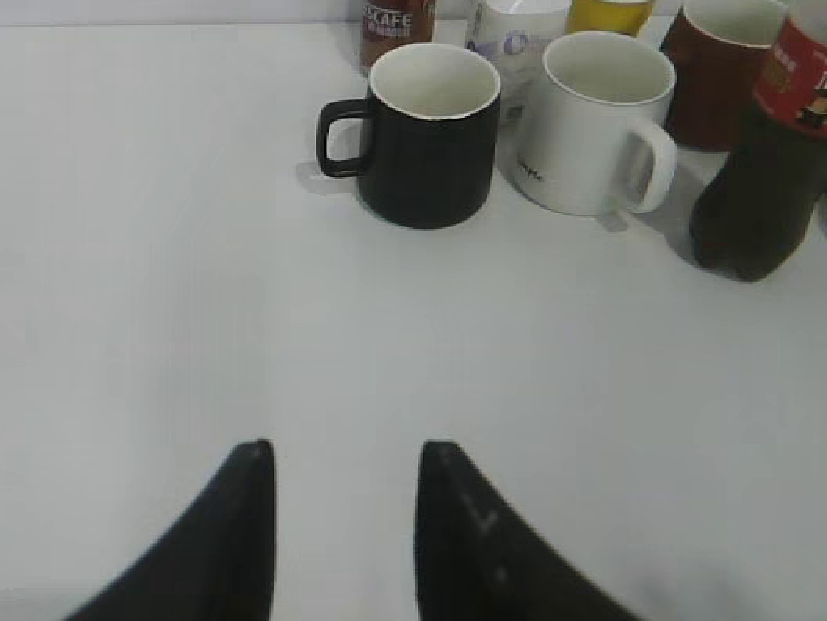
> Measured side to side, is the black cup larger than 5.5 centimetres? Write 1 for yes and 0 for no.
1
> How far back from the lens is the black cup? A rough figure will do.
44 centimetres
